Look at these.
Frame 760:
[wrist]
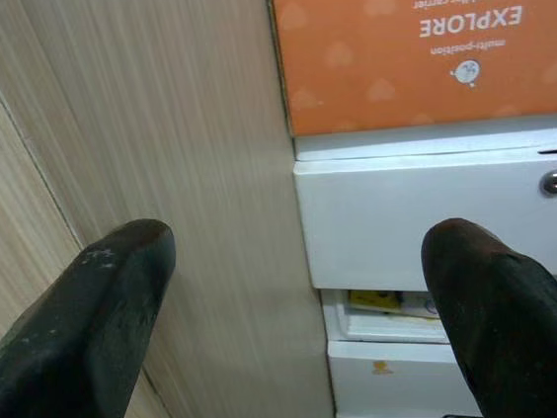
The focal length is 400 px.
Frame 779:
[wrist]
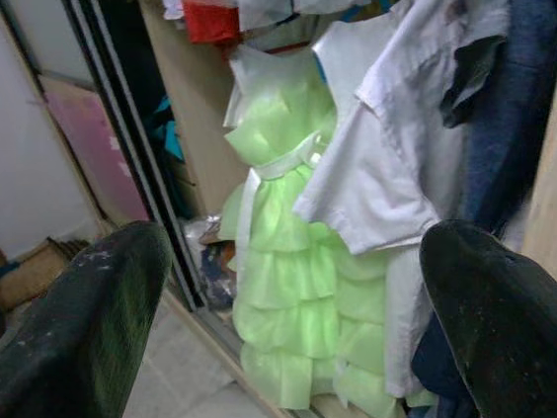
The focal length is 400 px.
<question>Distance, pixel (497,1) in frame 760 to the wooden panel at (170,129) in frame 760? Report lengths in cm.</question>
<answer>25.8</answer>
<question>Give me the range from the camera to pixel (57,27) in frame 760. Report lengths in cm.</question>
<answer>9.3</answer>
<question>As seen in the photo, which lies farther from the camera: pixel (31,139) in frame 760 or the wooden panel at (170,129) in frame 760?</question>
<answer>wooden panel at (170,129) in frame 760</answer>
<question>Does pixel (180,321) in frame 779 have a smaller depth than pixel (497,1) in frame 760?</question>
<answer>no</answer>
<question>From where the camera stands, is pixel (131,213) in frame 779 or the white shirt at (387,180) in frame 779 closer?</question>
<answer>white shirt at (387,180) in frame 779</answer>
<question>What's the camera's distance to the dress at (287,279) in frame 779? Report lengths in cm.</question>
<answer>67.4</answer>
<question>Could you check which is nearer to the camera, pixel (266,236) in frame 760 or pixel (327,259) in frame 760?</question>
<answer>pixel (266,236) in frame 760</answer>
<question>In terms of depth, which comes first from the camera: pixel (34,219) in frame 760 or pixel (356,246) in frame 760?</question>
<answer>pixel (34,219) in frame 760</answer>
